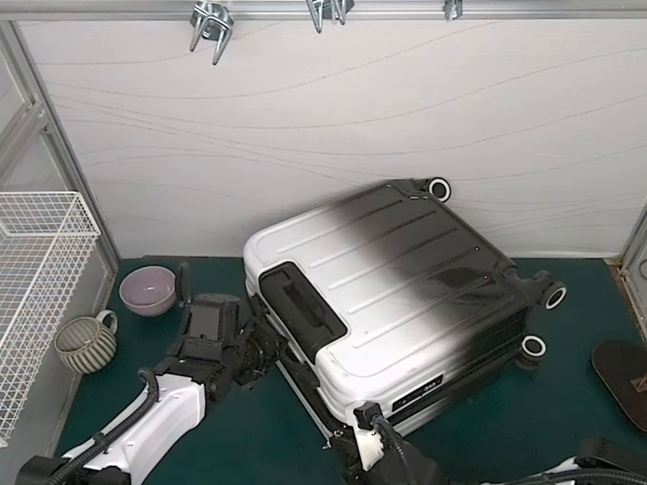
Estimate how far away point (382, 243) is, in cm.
94.8
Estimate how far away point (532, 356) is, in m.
1.03
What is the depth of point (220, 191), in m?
1.12
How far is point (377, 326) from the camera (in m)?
0.82
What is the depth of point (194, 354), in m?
0.70
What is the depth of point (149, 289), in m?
1.14
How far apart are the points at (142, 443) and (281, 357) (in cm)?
35.8
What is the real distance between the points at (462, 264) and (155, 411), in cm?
56.2
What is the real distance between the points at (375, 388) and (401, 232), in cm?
32.2
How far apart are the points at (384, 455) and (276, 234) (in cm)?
45.8
